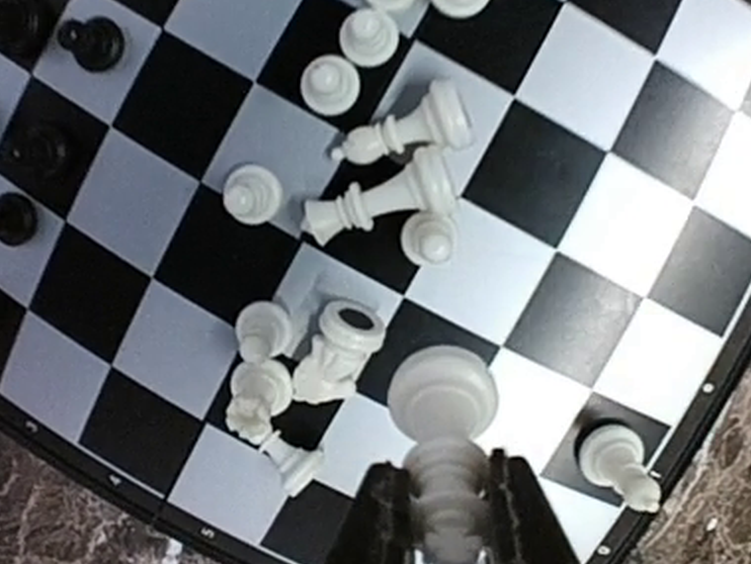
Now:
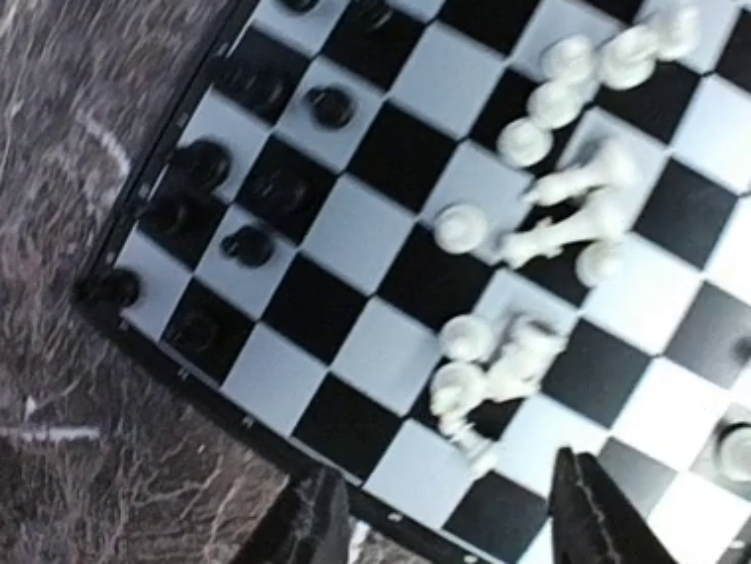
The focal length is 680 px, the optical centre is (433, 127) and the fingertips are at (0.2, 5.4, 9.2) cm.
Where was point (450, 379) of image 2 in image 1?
[248, 382]
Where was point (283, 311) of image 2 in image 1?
[54, 297]
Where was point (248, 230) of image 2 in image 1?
[8, 198]
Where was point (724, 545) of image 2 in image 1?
[591, 551]
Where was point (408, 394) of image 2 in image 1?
[205, 395]
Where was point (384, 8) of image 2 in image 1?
out of view
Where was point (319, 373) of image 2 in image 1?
[101, 370]
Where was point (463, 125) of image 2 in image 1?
[256, 64]
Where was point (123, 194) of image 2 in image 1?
out of view
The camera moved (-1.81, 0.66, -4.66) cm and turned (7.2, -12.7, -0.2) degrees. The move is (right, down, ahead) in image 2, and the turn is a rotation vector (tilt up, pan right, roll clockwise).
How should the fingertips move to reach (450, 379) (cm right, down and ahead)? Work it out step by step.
Same point in image 1: (248, 382)
Lens distortion: large, but it mostly cancels out here
With the camera's turn undone = (248, 382) rotated by (-7.2, 12.7, 0.2) degrees = (396, 473)
Disparity in y = 473 − 379 = 94 px
Pixels from centre = 473 − 127 = 346 px
Depth = (focal length × move down − pixels from centre × move ahead) / disparity = (680 × 0.66 − 346 × (-4.66)) / 94 = (448.8 − (-1612.36)) / 94 = 2061.16 / 94 = 21.9 cm
Right of the camera ≈ 0.6 cm
Down from the camera ≈ 8.5 cm
From the fingertips = (right, down, depth) − fingertips = (0.6, 8.5, 21.9) − (0.2, 5.4, 9.2) = (0.4, 3.1, 12.7) cm
Would closing now pinch that exact spot? no
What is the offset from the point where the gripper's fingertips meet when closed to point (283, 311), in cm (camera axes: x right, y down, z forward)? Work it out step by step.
Same point in image 1: (54, 297)
Lens distortion: too large to triangulate
Depth ≈ 23.6 cm
Right of the camera ≈ -5.4 cm
Down from the camera ≈ 6.7 cm
From the fingertips = (right, down, depth) − fingertips = (-5.4, 6.7, 23.6) − (0.2, 5.4, 9.2) = (-5.6, 1.3, 14.4) cm
Would closing now pinch that exact spot? no
